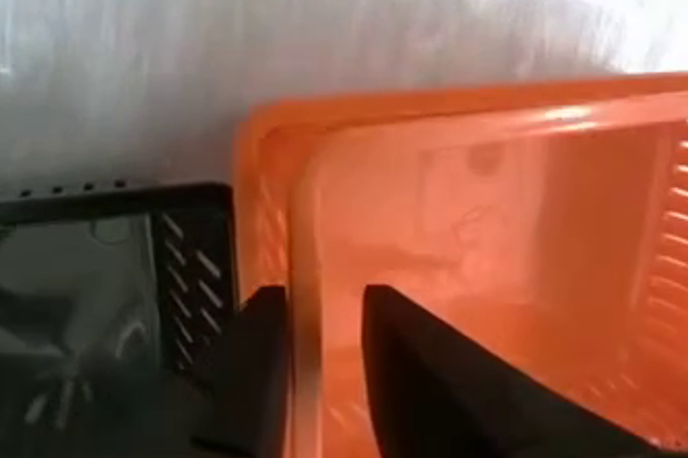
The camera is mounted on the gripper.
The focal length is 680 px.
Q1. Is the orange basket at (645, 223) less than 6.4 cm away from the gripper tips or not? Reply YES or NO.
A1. NO.

